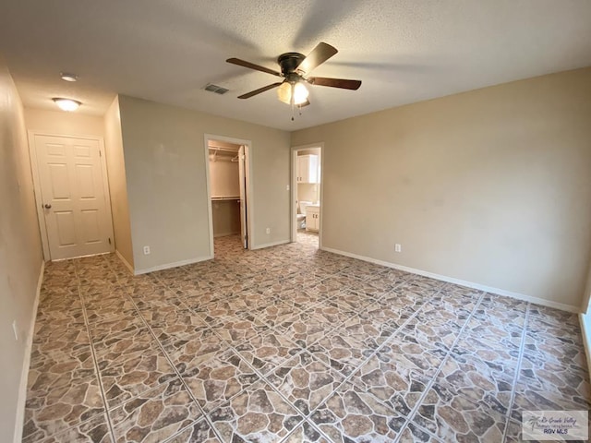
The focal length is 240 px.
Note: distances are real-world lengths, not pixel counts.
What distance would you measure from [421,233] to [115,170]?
491 cm

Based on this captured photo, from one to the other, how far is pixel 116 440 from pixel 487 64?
405cm

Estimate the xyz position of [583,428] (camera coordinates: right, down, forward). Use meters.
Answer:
(1.65, 1.19, 1.39)

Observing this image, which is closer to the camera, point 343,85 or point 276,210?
point 343,85

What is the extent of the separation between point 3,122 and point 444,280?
5174 mm

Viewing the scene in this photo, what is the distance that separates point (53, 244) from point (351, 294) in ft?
16.7

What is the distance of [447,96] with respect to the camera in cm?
319

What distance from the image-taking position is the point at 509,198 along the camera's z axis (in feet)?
9.43

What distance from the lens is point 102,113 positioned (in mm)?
4137

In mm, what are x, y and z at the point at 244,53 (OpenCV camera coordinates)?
(-464, -1527, 2197)

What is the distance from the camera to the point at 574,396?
62.9 inches

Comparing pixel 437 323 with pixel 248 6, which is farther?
pixel 437 323

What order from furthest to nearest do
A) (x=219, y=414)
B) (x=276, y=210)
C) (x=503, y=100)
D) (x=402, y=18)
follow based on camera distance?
(x=276, y=210), (x=503, y=100), (x=402, y=18), (x=219, y=414)

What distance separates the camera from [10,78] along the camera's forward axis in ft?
8.67

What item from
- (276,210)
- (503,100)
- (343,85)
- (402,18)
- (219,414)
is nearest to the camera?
(219,414)

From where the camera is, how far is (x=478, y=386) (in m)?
1.67

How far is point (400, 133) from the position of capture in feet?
12.1

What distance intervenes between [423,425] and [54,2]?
11.4 ft

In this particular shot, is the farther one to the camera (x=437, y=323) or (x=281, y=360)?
(x=437, y=323)

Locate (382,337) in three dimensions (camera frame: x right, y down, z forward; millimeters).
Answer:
(791, 1050, 2197)

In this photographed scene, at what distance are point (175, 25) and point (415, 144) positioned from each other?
318 cm

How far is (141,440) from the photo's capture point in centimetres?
130

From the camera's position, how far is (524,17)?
1700mm
